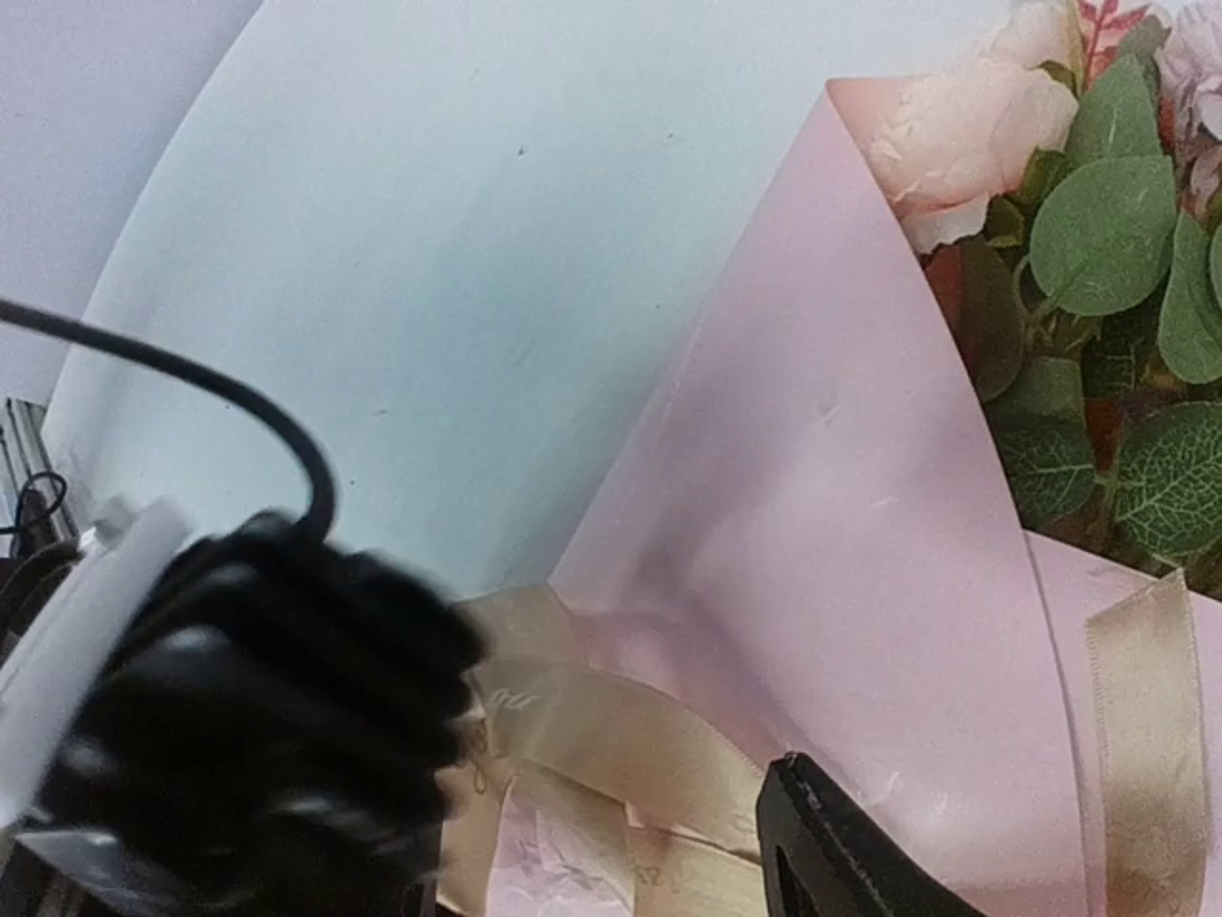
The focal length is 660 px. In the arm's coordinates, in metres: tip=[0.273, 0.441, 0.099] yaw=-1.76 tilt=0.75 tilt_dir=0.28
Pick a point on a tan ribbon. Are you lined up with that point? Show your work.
Tan ribbon: pixel (1142, 640)
Spot straight below the gripper: (695, 724)
Gap right in the image: about 0.101 m
Gap up in the image: about 0.013 m
Image right, in the arm's axes = (cos(yaw), sin(yaw)) = (cos(-1.76), sin(-1.76)) = (-0.188, -0.982)
Image up, in the arm's axes = (-sin(yaw), cos(yaw)) = (0.982, -0.188)
Move = gap right * image right + gap up * image up = 0.101 * (-0.188, -0.982) + 0.013 * (0.982, -0.188) = (-0.006, -0.102) m
Target = tip + move = (0.273, 0.441) + (-0.006, -0.102) = (0.267, 0.339) m
Distance to move = sqrt((-0.006)^2 + (-0.102)^2) = 0.102 m
Lined up (within 0.02 m)? 0.102 >= 0.02, so no
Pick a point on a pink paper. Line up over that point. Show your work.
Pink paper: pixel (799, 558)
Spot straight below the gripper: (695, 724)
Gap right in the image: about 0.023 m
Gap up in the image: about 0.037 m
Image right, in the arm's axes = (cos(yaw), sin(yaw)) = (cos(-1.76), sin(-1.76)) = (-0.188, -0.982)
Image up, in the arm's axes = (-sin(yaw), cos(yaw)) = (0.982, -0.188)
Move = gap right * image right + gap up * image up = 0.023 * (-0.188, -0.982) + 0.037 * (0.982, -0.188) = (0.032, -0.030) m
Target = tip + move = (0.273, 0.441) + (0.032, -0.030) = (0.305, 0.411) m
Distance to move = sqrt(0.032^2 + (-0.030)^2) = 0.044 m
Lined up already (within 0.02 m)? 0.044 >= 0.02, so no
